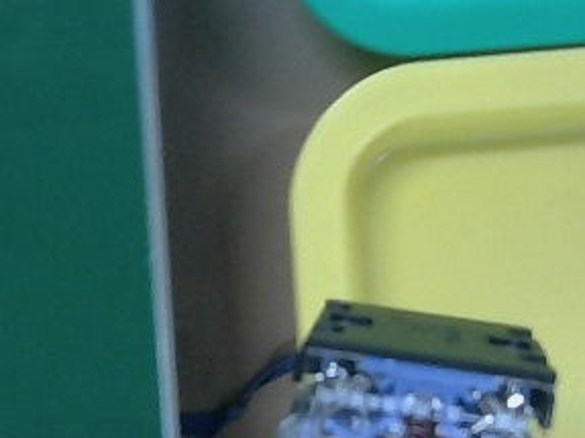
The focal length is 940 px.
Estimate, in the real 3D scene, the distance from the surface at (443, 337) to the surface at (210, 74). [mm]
160 mm

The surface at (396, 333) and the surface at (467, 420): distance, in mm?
20 mm

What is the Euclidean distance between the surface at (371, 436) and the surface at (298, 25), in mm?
177 mm

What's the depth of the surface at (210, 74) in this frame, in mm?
281 mm

